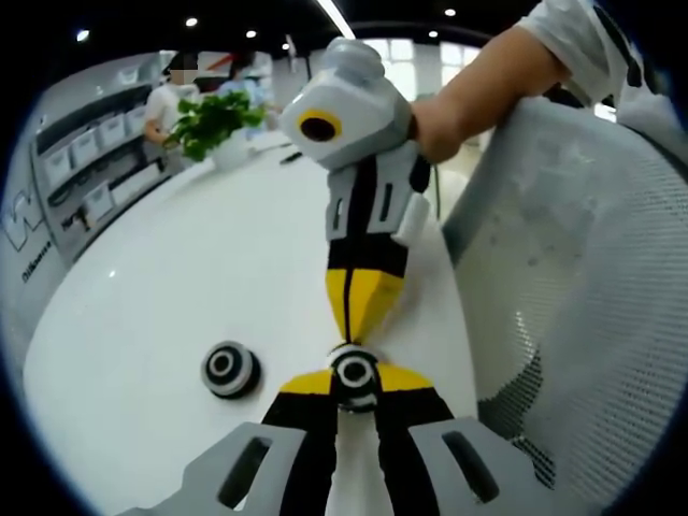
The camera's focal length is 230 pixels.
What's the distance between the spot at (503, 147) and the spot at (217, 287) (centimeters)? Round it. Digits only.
34
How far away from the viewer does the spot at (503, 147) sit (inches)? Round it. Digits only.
7
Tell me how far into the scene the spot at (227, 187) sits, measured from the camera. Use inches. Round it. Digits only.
19
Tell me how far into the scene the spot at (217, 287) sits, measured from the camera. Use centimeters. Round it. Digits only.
21
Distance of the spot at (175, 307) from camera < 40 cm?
Yes.
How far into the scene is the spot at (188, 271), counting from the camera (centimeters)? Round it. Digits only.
24
